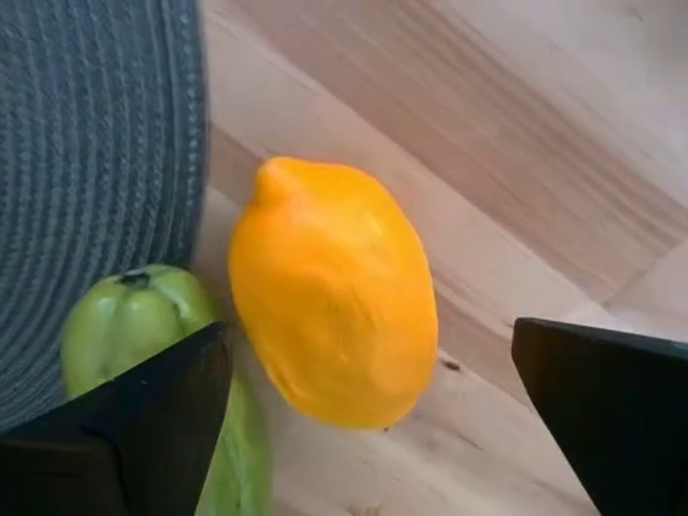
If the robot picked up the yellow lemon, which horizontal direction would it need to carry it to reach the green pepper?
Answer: Left.
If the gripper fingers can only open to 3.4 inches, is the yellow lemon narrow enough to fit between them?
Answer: Yes.
